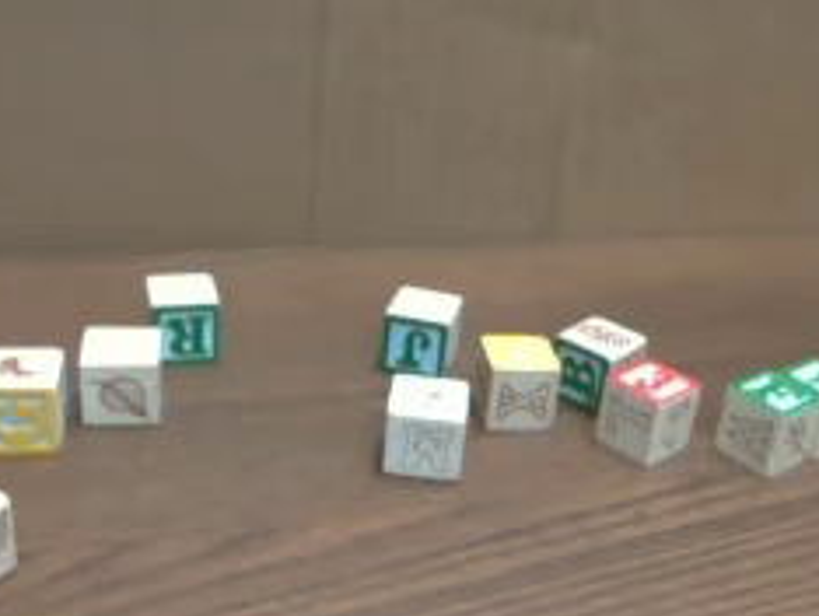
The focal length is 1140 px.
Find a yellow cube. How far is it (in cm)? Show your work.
Location: (19, 386)
Edge pixels: (19, 348), (19, 453)
Size in pixels = 453 - 348 = 105 px
Real size ≈ 3.9 cm
Distance from the camera = focal length · real size / size in pixels = 1140 · 3.9 / 105 = 42.3 cm
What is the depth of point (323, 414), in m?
0.48
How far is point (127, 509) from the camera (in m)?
0.41
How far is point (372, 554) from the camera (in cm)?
40.0
